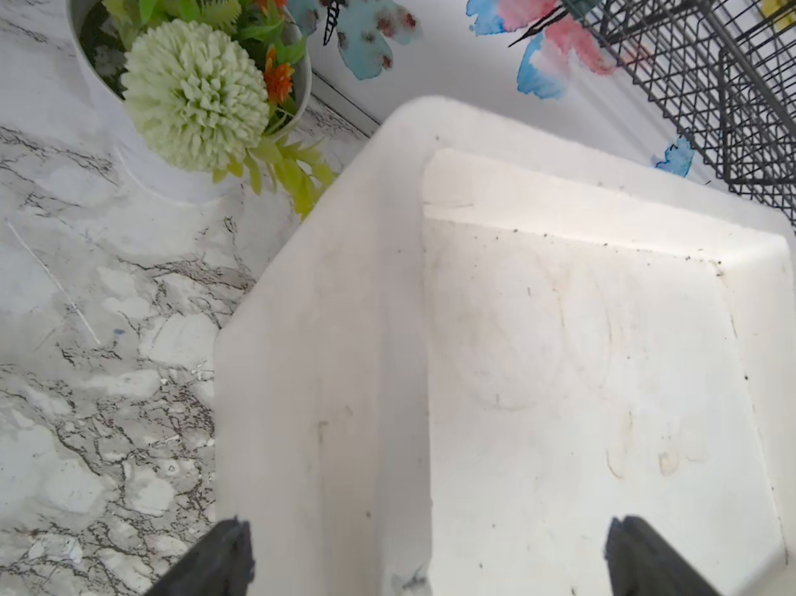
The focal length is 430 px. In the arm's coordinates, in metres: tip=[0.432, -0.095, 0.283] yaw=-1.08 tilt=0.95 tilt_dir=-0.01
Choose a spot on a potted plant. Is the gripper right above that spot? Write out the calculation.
Potted plant: at (187, 35)
Spot straight below the gripper: (410, 535)
Gap right in the picture ≈ -0.064 m
Gap up in the picture ≈ 0.187 m
Picture right, in the arm's axes = (cos(yaw), sin(yaw)) = (cos(-1.08), sin(-1.08)) = (0.471, -0.882)
Picture up, in the arm's axes = (-sin(yaw), cos(yaw)) = (0.882, 0.471)
Move = gap right × picture right + gap up × picture up = -0.064 × (0.471, -0.882) + 0.187 × (0.882, 0.471) = (0.135, 0.145) m
New position = tip + move = (0.432, -0.095) + (0.135, 0.145) = (0.567, 0.050) m
Distance to move = √(0.135² + 0.145²) = 0.198 m
Lined up (within 0.02 m)? 0.198 ≥ 0.02, so no
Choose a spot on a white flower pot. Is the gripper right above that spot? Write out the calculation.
White flower pot: at (156, 179)
Spot straight below the gripper: (410, 535)
Gap right in the picture ≈ -0.068 m
Gap up in the picture ≈ 0.188 m
Picture right, in the arm's axes = (cos(yaw), sin(yaw)) = (cos(-1.08), sin(-1.08)) = (0.471, -0.882)
Picture up, in the arm's axes = (-sin(yaw), cos(yaw)) = (0.882, 0.471)
Move = gap right × picture right + gap up × picture up = -0.068 × (0.471, -0.882) + 0.188 × (0.882, 0.471) = (0.134, 0.149) m
New position = tip + move = (0.432, -0.095) + (0.134, 0.149) = (0.566, 0.054) m
Distance to move = √(0.134² + 0.149²) = 0.200 m
Lined up (within 0.02 m)? 0.200 ≥ 0.02, so no
